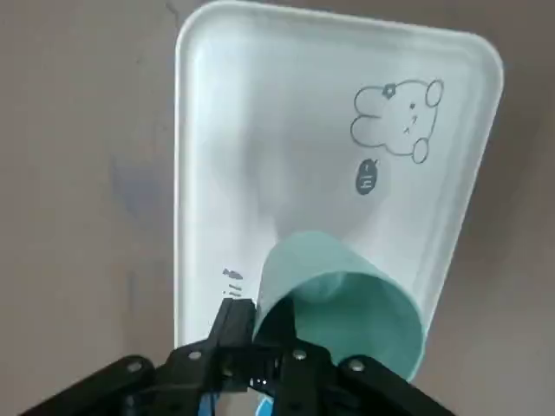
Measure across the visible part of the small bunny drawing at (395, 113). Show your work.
True size ~ 6.2 cm
Edges: (354, 104), (434, 123)
Size in pixels = sqrt((434 - 354)**2 + (123 - 104)**2) = 82 px
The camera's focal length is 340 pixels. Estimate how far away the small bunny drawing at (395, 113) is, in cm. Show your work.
Distance from the camera = focal length * true size / size in pixels = 340 * 6.2 / 82 = 25.7 cm
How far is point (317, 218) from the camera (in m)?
0.26
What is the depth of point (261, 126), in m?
0.24
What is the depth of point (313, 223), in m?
0.27
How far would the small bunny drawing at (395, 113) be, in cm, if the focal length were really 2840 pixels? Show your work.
Distance from the camera = focal length * true size / size in pixels = 2840 * 6.2 / 82 = 214.7 cm
